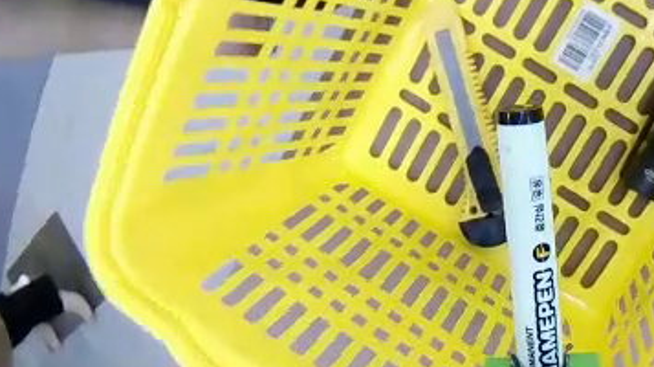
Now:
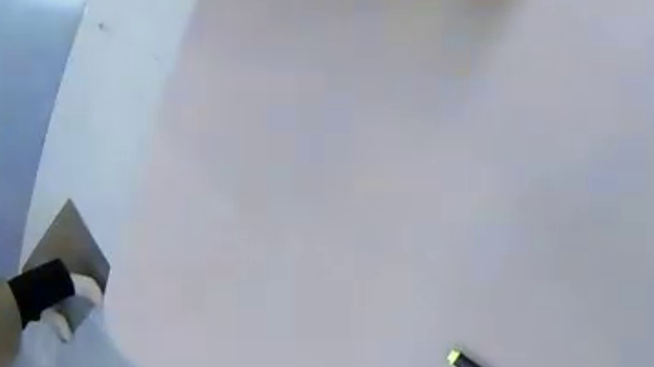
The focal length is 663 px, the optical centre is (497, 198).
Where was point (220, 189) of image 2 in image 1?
out of view
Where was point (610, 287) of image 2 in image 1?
out of view
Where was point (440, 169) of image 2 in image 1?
out of view
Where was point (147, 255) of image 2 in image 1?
out of view
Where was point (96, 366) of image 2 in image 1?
out of view
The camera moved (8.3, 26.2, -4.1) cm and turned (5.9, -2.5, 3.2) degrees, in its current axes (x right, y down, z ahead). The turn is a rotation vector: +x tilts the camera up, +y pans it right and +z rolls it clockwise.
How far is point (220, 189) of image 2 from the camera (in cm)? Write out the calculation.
In image 1: out of view, so can't triangulate
Estimated depth ≈ 50.9 cm
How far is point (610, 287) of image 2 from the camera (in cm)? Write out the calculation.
In image 1: out of view, so can't triangulate
Estimated depth ≈ 45.4 cm
